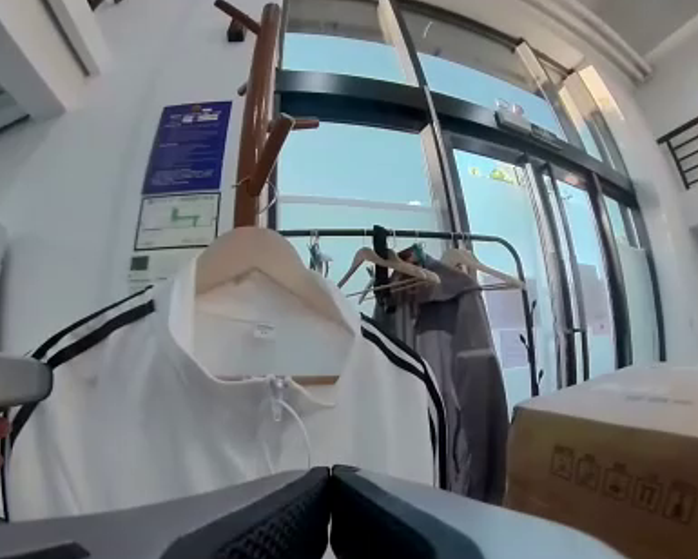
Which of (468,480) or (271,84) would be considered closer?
(271,84)

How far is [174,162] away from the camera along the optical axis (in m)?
0.893

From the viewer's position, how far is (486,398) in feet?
2.111

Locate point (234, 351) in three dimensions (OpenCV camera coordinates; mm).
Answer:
(-106, 64, 235)

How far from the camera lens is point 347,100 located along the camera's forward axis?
1.505 m

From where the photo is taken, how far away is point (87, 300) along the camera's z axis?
2.343 feet

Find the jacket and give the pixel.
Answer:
(207, 387)

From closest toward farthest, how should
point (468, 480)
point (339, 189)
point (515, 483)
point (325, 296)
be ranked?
point (325, 296) → point (515, 483) → point (468, 480) → point (339, 189)

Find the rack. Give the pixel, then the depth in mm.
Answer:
[261, 97], 336 mm

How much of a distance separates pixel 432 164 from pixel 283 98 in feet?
3.036

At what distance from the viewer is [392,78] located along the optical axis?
1.848m

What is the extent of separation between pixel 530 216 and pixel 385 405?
2078mm

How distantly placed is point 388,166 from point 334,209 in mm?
473

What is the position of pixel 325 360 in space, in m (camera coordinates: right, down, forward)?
(-0.023, 0.078, 0.258)

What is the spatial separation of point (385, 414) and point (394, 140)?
1746 mm

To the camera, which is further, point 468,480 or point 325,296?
point 468,480

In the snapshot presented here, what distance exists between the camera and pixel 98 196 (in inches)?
31.71

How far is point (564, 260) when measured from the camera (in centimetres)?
170.5

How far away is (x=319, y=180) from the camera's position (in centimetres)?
144.5
